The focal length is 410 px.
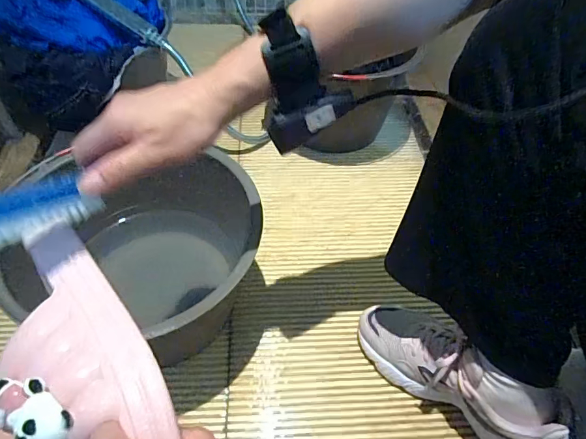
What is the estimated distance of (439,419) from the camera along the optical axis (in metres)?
0.479

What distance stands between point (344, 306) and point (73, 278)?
371 millimetres

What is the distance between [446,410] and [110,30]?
0.706 metres

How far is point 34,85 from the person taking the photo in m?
0.572

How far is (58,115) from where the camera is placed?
60.4 centimetres

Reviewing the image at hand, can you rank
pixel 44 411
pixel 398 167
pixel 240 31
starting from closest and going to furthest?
pixel 44 411 → pixel 398 167 → pixel 240 31

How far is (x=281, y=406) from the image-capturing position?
48.9 cm

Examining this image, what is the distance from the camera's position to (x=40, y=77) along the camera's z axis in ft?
1.868

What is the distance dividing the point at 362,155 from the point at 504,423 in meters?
0.484

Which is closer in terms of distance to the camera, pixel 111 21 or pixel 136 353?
pixel 136 353

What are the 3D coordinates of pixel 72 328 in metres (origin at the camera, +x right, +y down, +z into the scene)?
(-0.138, 0.068, 0.258)

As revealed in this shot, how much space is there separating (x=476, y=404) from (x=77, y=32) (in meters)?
0.733

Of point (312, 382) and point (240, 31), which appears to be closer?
point (312, 382)

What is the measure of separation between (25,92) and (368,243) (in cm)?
53.7

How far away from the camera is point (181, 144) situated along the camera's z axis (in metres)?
0.284

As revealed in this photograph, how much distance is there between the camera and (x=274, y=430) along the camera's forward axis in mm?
472

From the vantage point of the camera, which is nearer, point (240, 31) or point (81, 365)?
point (81, 365)

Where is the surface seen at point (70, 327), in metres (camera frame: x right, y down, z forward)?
(-0.139, 0.068, 0.259)

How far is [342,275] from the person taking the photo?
1.976ft

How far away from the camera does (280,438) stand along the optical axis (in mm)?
466

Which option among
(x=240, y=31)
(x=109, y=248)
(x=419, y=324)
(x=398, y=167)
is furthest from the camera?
(x=240, y=31)

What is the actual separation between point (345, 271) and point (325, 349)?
0.122 metres

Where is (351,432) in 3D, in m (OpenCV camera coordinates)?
(0.067, 0.243, 0.470)
